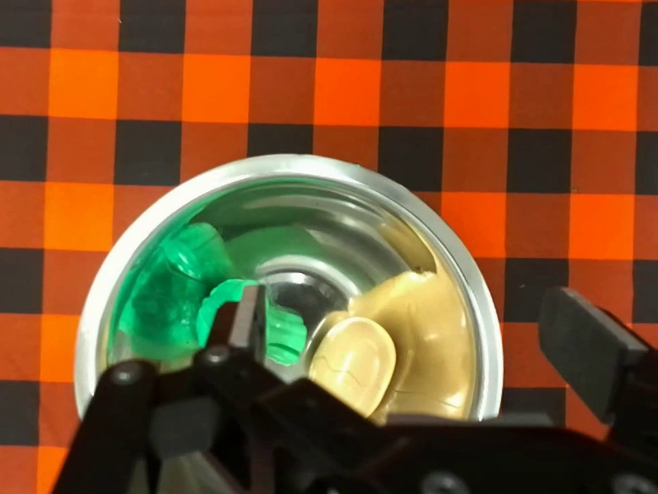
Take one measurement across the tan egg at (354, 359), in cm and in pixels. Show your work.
Actual size ≈ 4.2 cm
Edges: (324, 337), (388, 383)
Size in the image = √((388 − 324)² + (383 − 337)²) = 79 px
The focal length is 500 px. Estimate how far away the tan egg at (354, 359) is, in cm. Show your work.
Distance = focal length × actual size / size in the image = 500 × 4.2 / 79 = 26.6 cm
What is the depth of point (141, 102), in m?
0.312
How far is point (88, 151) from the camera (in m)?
0.311
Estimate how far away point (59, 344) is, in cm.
31.3
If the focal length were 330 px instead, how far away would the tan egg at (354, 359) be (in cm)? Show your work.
Distance = focal length × actual size / size in the image = 330 × 4.2 / 79 = 17.5 cm
